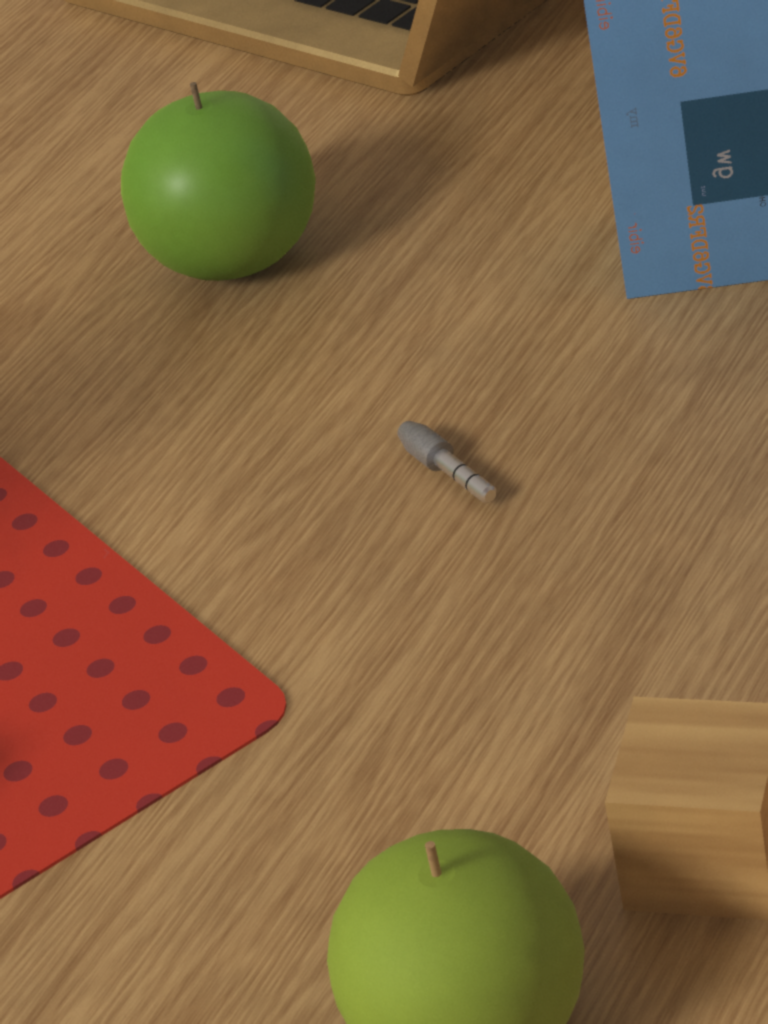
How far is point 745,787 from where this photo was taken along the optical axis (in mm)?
695

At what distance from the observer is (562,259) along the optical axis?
3.223ft

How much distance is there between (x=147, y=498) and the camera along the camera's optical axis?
35.86 inches

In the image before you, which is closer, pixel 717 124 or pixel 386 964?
pixel 386 964

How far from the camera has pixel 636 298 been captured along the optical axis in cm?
95.4

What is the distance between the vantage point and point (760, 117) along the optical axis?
2.976ft

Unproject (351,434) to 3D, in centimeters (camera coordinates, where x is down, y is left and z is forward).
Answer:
(-2.7, 1.1, 91.9)

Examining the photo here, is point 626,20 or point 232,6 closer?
point 626,20

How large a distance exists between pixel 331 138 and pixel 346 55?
4.8cm

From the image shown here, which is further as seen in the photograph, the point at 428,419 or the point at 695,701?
the point at 428,419

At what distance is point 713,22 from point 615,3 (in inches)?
1.32

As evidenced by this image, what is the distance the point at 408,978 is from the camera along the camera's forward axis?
65.1cm

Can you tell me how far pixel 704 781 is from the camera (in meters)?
0.699

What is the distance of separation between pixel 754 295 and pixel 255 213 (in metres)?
0.182

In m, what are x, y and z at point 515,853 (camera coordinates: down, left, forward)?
(0.086, -0.033, 0.673)

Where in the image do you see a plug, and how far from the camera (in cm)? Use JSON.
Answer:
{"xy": [443, 459], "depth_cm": 88.5}

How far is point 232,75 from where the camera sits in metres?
1.140

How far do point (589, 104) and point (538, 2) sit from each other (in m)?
0.089
